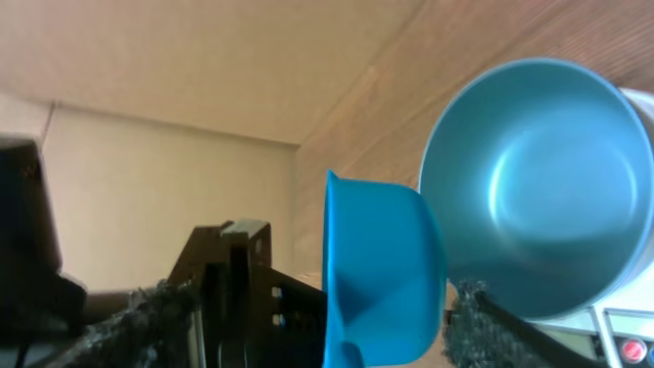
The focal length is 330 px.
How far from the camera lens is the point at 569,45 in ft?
0.94

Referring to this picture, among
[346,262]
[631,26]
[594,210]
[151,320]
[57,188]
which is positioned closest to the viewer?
[151,320]

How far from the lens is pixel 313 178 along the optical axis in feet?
2.81

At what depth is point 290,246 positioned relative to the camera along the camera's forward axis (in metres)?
0.95

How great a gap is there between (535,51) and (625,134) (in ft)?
0.48

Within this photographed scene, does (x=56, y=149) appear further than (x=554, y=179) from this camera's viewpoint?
Yes

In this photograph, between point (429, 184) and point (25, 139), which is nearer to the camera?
point (25, 139)

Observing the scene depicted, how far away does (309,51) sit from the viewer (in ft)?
1.95

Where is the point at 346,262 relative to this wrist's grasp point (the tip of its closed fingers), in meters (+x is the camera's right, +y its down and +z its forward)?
(0.008, -0.007, 0.020)

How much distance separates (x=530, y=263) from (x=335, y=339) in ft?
0.69

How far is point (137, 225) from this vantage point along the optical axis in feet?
2.67

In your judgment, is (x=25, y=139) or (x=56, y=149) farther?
(x=56, y=149)

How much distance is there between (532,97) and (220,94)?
632 mm

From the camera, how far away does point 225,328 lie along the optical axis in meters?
0.13

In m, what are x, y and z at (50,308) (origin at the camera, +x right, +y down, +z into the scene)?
(-0.109, 0.050, 0.130)

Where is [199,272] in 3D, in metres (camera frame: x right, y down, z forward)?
(-0.047, 0.034, 0.125)

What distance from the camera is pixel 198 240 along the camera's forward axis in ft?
0.49

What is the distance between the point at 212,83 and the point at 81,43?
0.23 meters

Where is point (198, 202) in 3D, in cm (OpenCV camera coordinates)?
(-33.2, 5.5, 87.5)

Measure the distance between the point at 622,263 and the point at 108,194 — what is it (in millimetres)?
926

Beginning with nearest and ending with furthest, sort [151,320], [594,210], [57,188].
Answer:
[151,320] < [594,210] < [57,188]

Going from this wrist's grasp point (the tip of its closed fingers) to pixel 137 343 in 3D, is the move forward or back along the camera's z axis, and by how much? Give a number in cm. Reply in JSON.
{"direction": "back", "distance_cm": 2.8}

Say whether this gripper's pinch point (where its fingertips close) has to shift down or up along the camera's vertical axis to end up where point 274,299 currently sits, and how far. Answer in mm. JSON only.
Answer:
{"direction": "down", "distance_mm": 20}

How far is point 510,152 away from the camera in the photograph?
27.9 cm

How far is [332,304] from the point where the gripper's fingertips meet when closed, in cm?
1.1

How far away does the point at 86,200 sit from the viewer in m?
0.78

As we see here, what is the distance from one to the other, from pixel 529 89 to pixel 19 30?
759 millimetres
